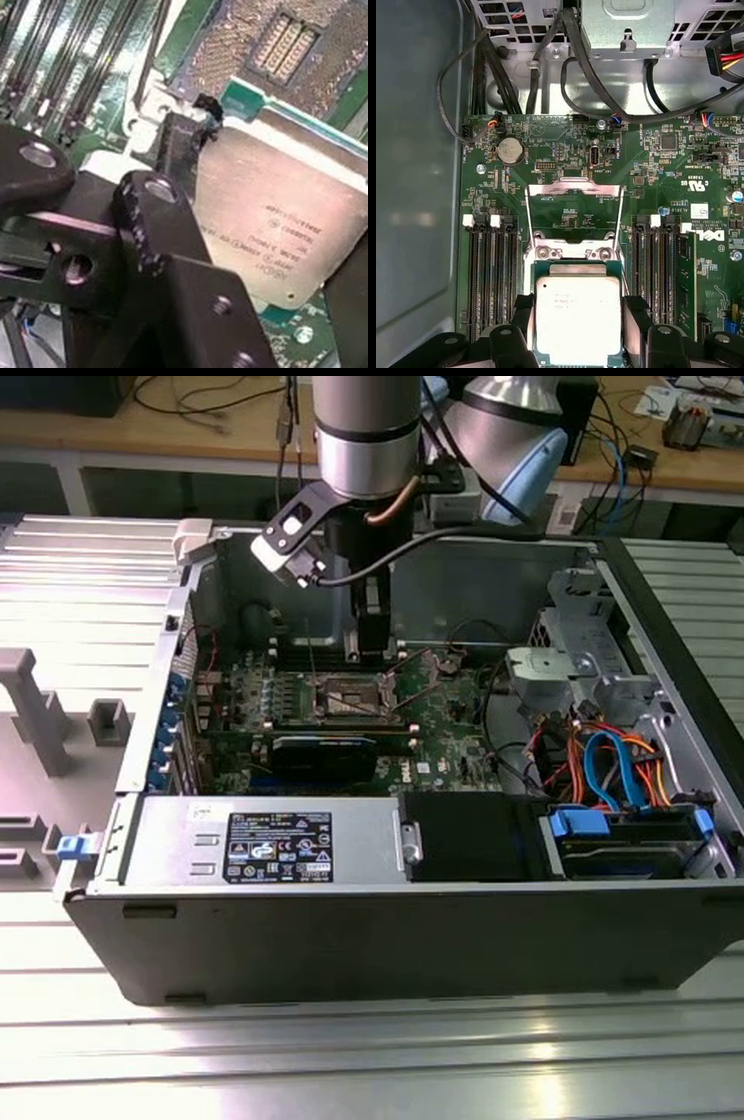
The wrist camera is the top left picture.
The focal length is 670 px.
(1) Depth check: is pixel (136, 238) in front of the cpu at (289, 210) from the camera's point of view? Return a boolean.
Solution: True
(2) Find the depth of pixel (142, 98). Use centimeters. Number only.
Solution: 21.8
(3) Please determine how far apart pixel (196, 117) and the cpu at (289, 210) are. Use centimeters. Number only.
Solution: 2.9
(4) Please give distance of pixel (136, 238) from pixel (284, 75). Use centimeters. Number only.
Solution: 12.5
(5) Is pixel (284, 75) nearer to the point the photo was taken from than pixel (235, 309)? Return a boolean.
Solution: False
